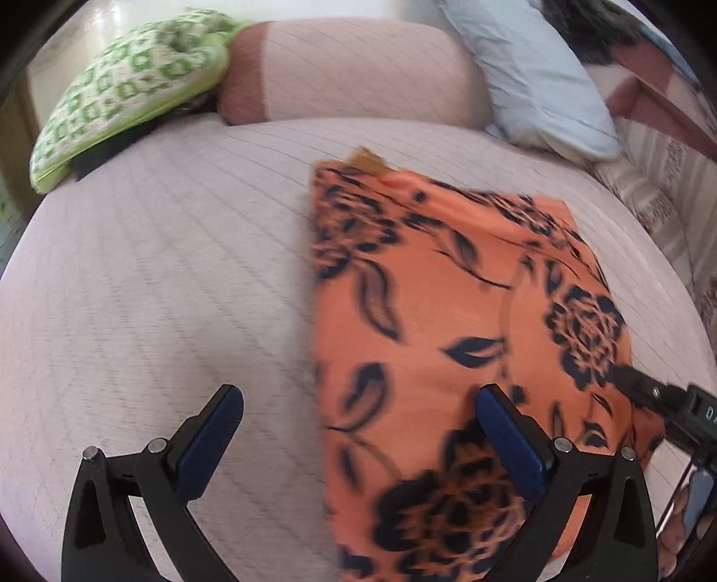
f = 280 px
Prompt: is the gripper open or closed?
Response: It's open.

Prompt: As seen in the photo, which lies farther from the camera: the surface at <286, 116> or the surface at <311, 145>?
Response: surface at <286, 116>

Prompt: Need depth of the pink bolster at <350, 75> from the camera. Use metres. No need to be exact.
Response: 0.35

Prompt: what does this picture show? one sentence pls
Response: A folded orange cloth with a dark floral print lies on a pale quilted surface, with pillows behind it and gripper jaws in the foreground.

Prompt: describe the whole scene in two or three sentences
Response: The view looks over a pale, quilted bed-like surface with a folded orange cloth with dark flowers on it. Behind it are a green and white patterned pillow, a pink bolster and a pale blue pillow, with striped fabric off to the right. Black gripper jaws with blue pads are at the bottom, and part of a hand and another black tool show at the right edge.

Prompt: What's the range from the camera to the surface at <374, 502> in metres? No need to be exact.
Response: 0.08

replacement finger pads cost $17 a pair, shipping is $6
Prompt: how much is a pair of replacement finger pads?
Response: A pair of replacement finger pads costs $17.

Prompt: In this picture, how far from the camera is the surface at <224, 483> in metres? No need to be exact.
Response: 0.12

